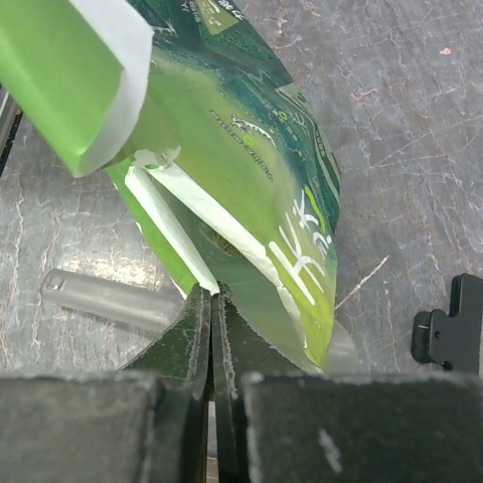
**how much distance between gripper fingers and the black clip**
0.215 m.

